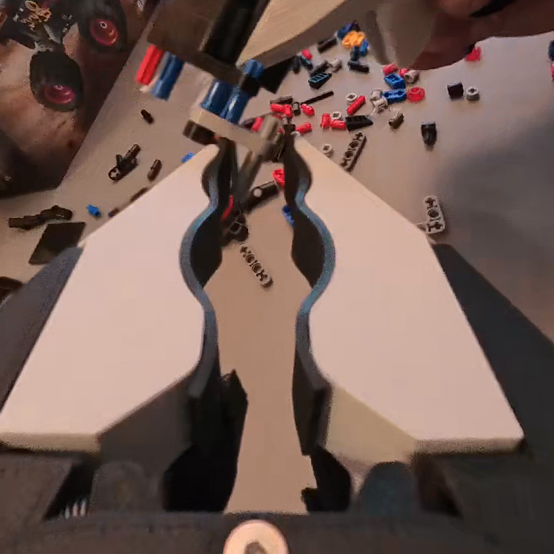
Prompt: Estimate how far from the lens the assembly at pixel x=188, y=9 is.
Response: 12.3 centimeters

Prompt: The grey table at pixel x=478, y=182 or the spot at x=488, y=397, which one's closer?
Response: the spot at x=488, y=397

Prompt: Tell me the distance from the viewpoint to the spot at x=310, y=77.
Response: 34.8 centimeters

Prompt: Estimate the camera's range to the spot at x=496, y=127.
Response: 28.2 centimeters

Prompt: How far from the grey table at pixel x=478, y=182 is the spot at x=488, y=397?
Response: 22.1 centimeters

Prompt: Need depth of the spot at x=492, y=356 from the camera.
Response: 7.7 centimeters

